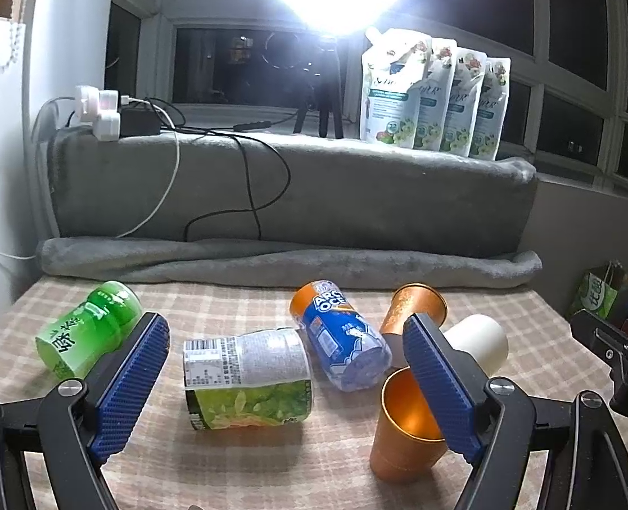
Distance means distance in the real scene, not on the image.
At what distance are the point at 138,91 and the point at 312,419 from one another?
3.670 feet

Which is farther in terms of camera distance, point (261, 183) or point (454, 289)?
point (454, 289)

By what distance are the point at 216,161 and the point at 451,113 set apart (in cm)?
44.9

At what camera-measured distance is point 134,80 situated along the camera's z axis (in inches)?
36.55

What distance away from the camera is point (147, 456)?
0.221 m

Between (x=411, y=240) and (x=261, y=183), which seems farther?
(x=411, y=240)

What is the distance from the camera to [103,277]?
42.7 centimetres

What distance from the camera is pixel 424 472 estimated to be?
0.792ft

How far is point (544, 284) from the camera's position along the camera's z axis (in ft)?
2.132

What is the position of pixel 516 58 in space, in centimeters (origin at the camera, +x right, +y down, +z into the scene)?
(90.8, -81.9, 114.3)

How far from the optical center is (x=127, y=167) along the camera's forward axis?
427 mm

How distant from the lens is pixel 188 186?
45.2cm

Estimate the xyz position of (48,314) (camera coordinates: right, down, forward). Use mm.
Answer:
(-334, 84, 341)

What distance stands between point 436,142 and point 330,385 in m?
0.489

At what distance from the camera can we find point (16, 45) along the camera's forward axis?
0.292 m

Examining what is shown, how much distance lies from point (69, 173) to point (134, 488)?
1.437 ft

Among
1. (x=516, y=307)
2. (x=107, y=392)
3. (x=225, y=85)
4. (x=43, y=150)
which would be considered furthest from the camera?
(x=225, y=85)

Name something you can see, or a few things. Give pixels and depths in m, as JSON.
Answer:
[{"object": "checked beige tablecloth", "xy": [237, 468], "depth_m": 0.232}, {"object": "upright orange metal cup", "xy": [406, 434], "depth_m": 0.190}]
